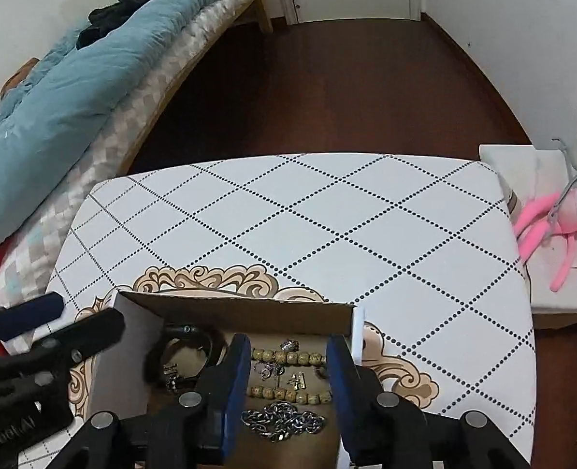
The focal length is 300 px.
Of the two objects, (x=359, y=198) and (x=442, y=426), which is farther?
(x=359, y=198)

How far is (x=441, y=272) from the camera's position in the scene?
0.227m

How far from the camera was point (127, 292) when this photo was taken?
19.5 centimetres

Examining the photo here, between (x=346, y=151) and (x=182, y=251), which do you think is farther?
(x=346, y=151)

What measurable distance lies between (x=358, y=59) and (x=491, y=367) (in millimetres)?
1501

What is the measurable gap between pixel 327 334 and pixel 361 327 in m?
0.065

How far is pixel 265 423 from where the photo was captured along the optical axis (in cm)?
18.7

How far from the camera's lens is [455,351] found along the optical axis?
0.627ft

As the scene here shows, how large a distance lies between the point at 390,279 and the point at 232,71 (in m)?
1.565

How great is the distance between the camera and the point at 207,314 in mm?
202

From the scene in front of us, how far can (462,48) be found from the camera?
1119mm

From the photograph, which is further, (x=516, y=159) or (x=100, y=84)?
(x=516, y=159)

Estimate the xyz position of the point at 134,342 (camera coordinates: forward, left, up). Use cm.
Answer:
(20.6, 12.5, -8.4)

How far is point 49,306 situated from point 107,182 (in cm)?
30.7

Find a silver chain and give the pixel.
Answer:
(283, 422)

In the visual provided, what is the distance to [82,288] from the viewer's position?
297 millimetres

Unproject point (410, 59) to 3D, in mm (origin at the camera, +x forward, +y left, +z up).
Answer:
(1237, -608, 906)

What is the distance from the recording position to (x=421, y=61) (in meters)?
1.222
